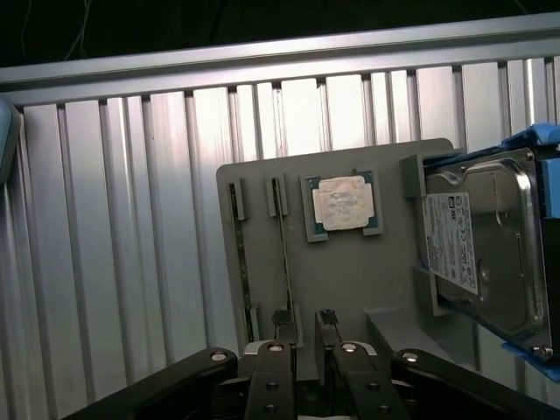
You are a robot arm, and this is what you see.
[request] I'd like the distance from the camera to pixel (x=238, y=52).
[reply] 12.0 inches
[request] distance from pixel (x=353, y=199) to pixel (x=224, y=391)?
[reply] 8.5 inches
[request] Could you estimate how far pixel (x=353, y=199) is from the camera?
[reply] 11.2 inches
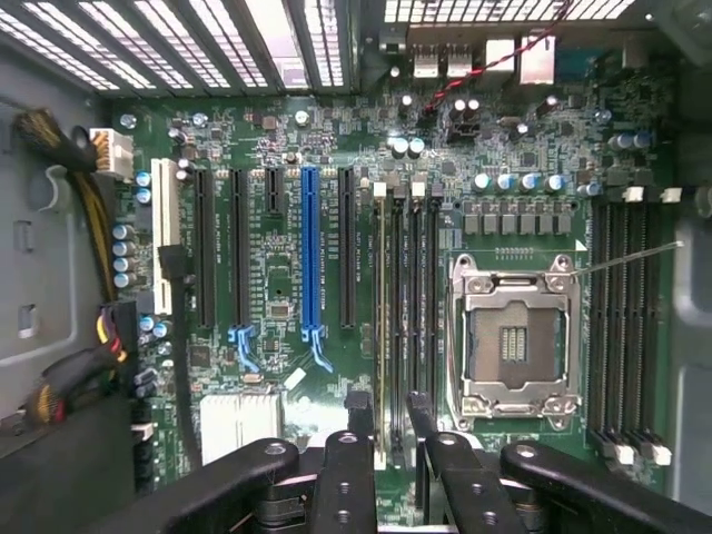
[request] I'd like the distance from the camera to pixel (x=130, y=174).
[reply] 9.8 inches
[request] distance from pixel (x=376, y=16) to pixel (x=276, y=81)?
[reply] 2.4 inches
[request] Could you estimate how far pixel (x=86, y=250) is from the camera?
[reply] 9.4 inches
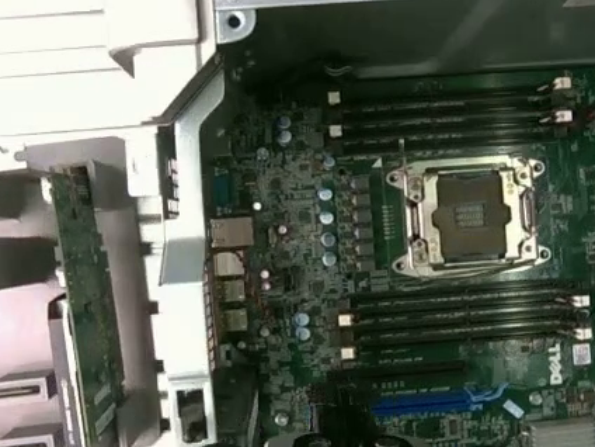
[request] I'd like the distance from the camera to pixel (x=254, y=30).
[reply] 8.3 inches
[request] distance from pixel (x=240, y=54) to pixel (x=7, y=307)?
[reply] 9.1 inches
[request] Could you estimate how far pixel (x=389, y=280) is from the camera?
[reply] 14.0 inches
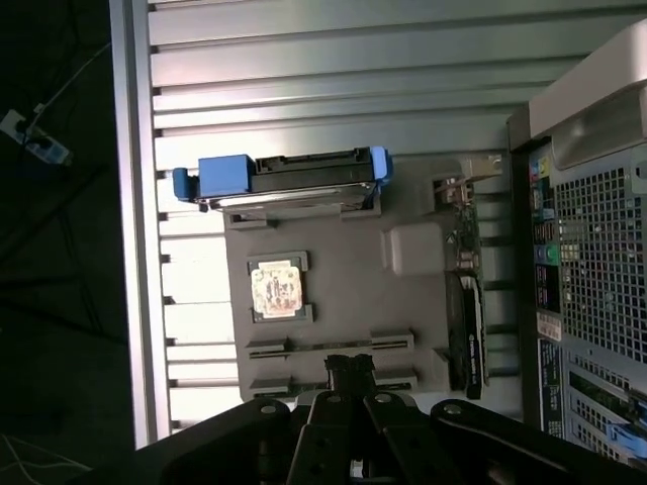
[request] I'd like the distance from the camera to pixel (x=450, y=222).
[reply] 12.9 inches
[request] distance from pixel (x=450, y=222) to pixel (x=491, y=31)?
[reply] 7.2 inches
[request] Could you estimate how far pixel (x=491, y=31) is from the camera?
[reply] 14.0 inches
